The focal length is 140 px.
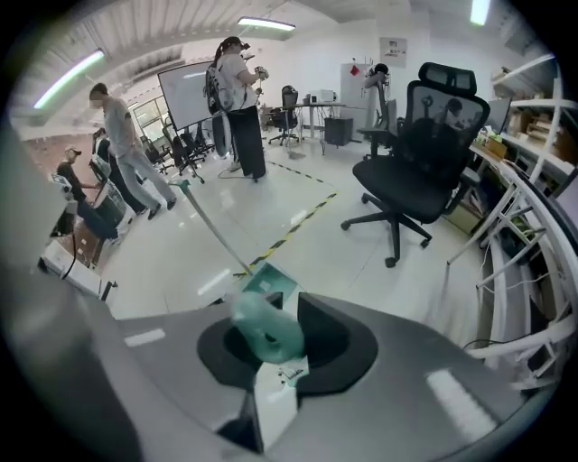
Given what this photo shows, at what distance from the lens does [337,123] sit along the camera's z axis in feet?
6.483

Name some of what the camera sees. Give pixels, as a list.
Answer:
- broom handle [265,329]
- black office chair [424,145]

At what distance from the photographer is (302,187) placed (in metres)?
1.391

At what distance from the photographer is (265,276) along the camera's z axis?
2.549ft

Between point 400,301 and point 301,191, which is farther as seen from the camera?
point 301,191

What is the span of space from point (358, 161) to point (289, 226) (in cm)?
154.8

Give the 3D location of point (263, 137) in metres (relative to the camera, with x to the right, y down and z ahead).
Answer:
(-0.757, -2.354, 3.090)

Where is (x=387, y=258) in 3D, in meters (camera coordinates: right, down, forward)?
(0.581, 0.180, 0.730)

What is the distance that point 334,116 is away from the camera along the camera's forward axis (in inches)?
85.21

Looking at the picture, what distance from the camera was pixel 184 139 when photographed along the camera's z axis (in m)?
1.913

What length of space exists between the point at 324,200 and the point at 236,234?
0.818 meters

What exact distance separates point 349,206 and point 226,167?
2.085 m

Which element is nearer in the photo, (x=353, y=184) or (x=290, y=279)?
(x=290, y=279)

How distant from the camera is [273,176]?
5.314 ft

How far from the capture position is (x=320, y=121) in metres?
2.929

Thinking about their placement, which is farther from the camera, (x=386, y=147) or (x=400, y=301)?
(x=386, y=147)

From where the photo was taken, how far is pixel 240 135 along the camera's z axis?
48.83 inches

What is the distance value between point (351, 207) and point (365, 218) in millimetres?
284
